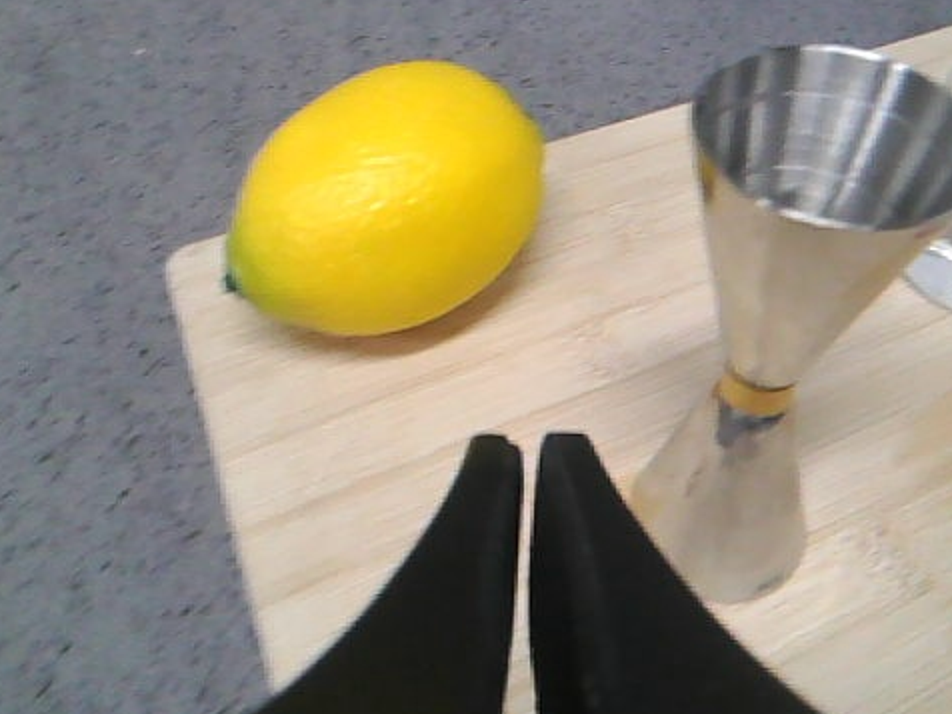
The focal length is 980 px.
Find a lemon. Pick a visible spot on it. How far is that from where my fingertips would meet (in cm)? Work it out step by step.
Where the fingertips would meet: at (527, 503), depth ≈ 11.6 cm
Lemon: at (391, 199), depth ≈ 23.4 cm
Ahead = object depth - fingertip depth = 23.4 - 11.6 = 11.8 cm
Right of the fingertips ≈ -3.3 cm
Down from the fingertips ≈ -3.9 cm
Total distance = sqrt(ahead^2 + right^2 + down^2) = sqrt(11.8^2 + (-3.3)^2 + (-3.9)^2) = 12.9 cm
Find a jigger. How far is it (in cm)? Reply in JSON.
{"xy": [839, 159], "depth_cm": 17.5}
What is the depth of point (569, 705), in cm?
7.7
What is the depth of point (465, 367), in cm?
26.7
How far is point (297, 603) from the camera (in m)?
0.218
